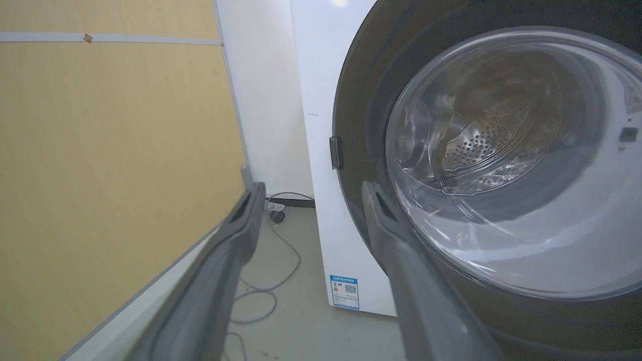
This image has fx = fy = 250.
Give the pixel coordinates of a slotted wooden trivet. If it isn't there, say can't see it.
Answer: can't see it
